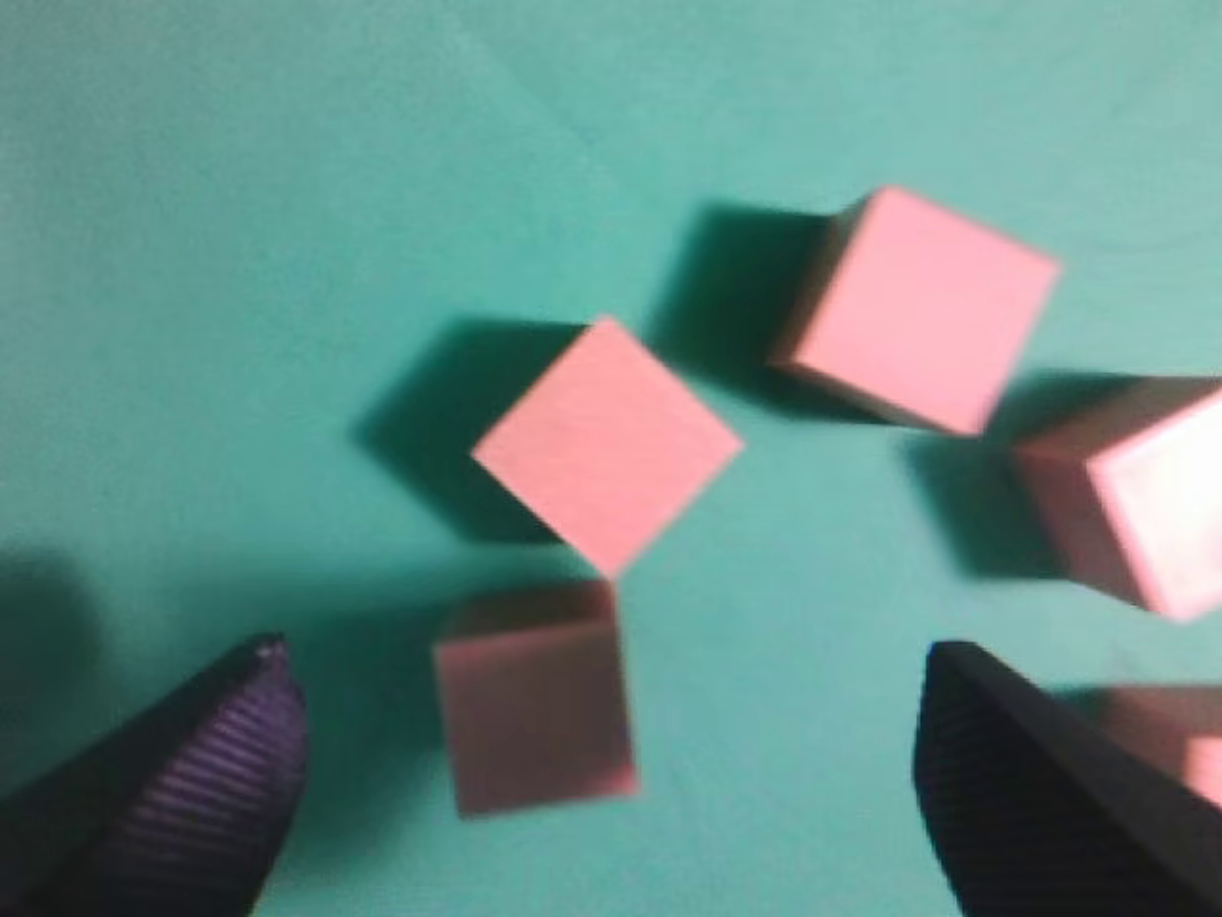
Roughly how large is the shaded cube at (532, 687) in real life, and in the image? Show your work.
Physical span ≈ 3.6 cm
Edges: (519, 592), (549, 804)
Apparent span = sqrt((549 - 519)^2 + (804 - 592)^2) = 214 px
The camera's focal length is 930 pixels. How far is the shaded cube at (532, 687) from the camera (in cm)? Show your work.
Depth = focal length * physical span / apparent span = 930 * 3.6 / 214 = 15.6 cm
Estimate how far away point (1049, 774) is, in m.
0.088
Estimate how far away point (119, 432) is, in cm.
17.0
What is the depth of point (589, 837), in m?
0.180
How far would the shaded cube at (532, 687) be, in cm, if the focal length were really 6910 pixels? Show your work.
Depth = focal length * physical span / apparent span = 6910 * 3.6 / 214 = 116.2 cm
